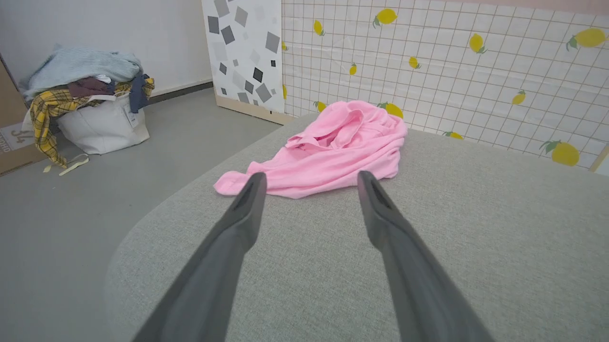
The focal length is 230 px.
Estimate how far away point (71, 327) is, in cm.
47.8
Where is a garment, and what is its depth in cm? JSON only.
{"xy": [328, 152], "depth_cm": 31.7}
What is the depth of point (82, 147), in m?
1.08
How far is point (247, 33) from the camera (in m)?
1.15
